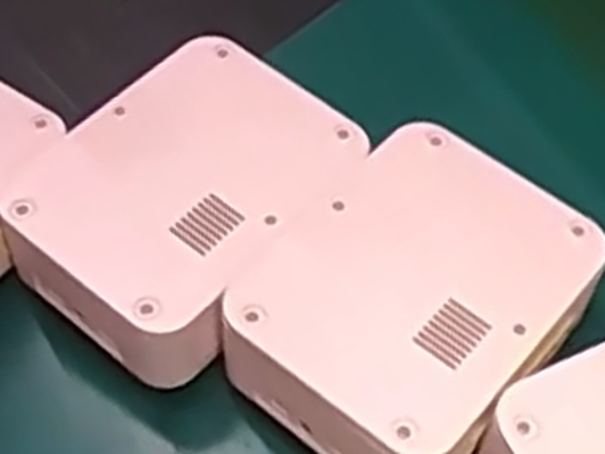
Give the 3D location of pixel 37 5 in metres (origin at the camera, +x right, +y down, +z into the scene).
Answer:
(-0.135, -0.113, 0.582)

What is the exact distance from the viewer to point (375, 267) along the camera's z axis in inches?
16.74

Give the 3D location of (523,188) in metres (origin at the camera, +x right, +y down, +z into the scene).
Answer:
(0.086, -0.015, 0.451)

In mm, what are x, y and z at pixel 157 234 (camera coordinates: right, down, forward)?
(-54, 3, 433)

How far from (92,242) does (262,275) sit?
0.066m

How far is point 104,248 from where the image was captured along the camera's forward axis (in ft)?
1.409

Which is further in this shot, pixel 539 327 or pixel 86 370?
pixel 86 370

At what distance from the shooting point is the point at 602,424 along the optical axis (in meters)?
0.387

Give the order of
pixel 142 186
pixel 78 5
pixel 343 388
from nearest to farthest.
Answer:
pixel 343 388
pixel 142 186
pixel 78 5

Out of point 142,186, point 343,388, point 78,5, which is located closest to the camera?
point 343,388

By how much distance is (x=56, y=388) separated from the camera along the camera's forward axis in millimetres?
467

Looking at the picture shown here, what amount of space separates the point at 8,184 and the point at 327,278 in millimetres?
133

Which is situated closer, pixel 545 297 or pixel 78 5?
pixel 545 297

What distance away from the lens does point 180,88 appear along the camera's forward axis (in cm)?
48.1

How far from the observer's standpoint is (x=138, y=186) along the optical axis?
0.447m

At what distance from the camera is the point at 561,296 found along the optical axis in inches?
16.47

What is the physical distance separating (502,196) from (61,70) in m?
0.259

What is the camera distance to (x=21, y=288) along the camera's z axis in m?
0.473

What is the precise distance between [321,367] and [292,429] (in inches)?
1.58

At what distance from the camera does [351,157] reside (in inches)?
18.03

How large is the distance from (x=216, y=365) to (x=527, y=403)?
0.124 m

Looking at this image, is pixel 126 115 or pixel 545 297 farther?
pixel 126 115
